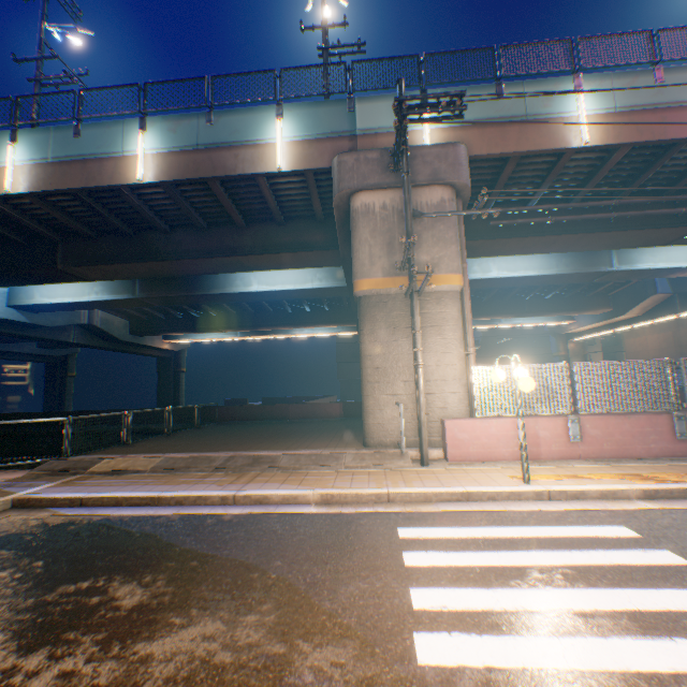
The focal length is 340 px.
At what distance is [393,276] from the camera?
1029cm

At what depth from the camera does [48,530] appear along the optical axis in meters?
5.46

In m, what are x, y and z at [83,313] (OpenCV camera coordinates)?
(-20.90, -2.37, 27.58)

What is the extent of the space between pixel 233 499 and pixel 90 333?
31275mm

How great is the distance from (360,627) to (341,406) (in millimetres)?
16143

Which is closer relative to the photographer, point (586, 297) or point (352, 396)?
point (586, 297)

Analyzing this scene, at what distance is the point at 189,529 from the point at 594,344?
59.0m

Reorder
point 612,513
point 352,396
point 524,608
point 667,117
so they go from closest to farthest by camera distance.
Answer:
1. point 524,608
2. point 612,513
3. point 667,117
4. point 352,396

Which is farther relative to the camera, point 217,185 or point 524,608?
point 217,185

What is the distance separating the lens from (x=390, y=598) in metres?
3.39

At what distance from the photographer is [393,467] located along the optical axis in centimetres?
791

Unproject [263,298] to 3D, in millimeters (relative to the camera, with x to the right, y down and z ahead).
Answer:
(-5224, -2910, 22438)

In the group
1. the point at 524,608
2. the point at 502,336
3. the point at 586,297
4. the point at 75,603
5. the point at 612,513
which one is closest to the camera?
the point at 524,608

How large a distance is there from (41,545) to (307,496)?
12.8 feet

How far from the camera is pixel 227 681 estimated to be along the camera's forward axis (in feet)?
8.18

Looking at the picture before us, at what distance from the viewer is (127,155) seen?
40.5 ft

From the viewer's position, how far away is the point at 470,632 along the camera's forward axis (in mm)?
2887

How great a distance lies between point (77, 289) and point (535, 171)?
25.6 meters

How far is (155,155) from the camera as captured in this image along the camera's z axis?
40.3 feet

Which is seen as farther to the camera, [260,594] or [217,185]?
[217,185]

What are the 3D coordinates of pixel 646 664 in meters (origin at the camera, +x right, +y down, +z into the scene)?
(2.21, 2.34, 2.50)

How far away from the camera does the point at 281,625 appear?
10.1ft

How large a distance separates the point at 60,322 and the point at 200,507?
88.6ft
